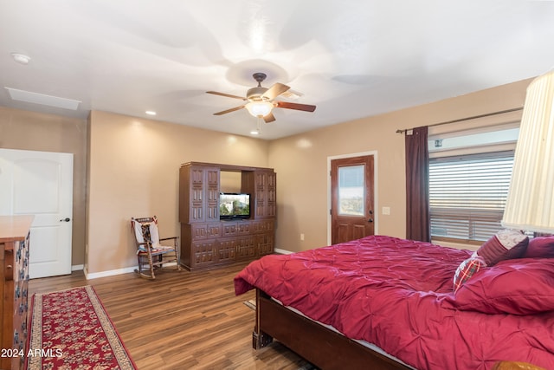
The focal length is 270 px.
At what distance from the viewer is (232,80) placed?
3152 millimetres

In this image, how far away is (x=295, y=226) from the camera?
5883mm

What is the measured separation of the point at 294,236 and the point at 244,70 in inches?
154

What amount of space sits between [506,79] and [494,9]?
158cm

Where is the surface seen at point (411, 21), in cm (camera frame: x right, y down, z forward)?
(105, -128, 210)

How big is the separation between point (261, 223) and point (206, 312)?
274cm

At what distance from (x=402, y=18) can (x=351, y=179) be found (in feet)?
10.1

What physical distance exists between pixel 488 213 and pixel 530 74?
5.43 ft

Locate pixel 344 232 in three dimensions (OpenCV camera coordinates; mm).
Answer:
(1238, 879, 4945)

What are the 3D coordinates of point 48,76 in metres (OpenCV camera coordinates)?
(-2.64, -1.25, 3.09)

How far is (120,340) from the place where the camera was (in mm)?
2510

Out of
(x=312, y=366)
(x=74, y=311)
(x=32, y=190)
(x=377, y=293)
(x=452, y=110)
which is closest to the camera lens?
(x=377, y=293)

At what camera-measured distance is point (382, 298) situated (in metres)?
1.58

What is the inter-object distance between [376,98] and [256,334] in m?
3.26

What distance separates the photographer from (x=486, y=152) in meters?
3.45

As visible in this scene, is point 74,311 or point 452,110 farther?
point 452,110

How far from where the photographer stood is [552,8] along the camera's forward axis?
1.94 m

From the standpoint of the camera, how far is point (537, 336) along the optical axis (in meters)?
1.13

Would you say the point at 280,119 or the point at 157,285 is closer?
the point at 157,285

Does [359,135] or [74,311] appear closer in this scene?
[74,311]

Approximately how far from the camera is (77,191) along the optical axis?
4777 mm

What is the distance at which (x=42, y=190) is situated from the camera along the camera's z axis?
4.41 metres

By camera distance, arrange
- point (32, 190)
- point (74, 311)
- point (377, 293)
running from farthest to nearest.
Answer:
point (32, 190) → point (74, 311) → point (377, 293)
